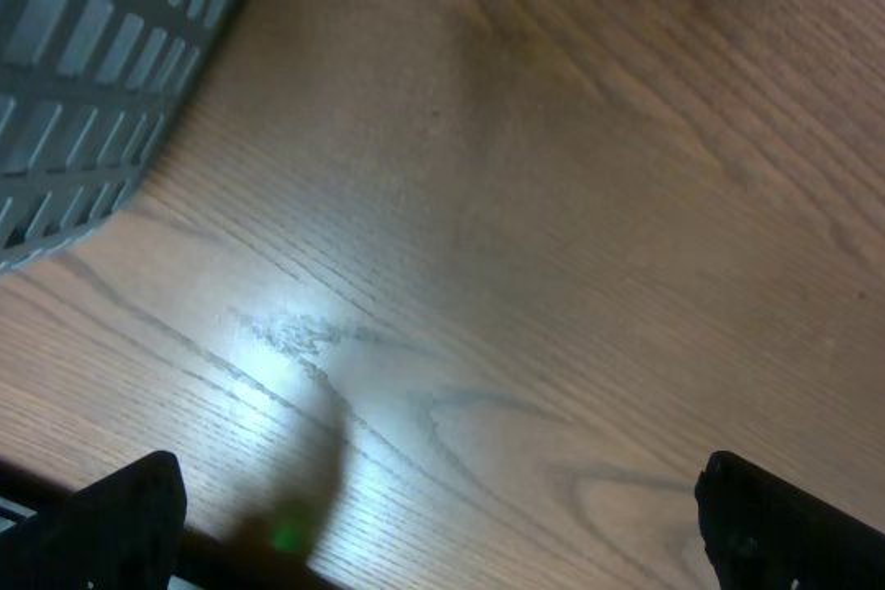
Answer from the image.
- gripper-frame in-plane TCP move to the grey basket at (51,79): Left 0.12 m; up 0.06 m.
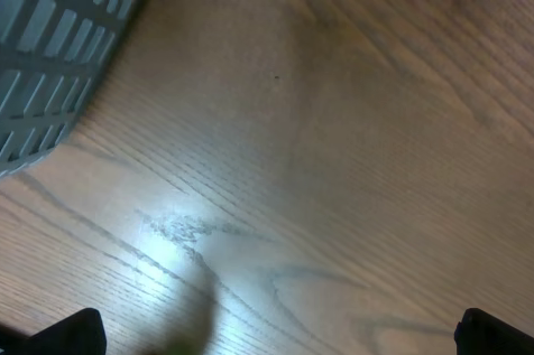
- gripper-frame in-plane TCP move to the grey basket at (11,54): Left 0.12 m; up 0.06 m.
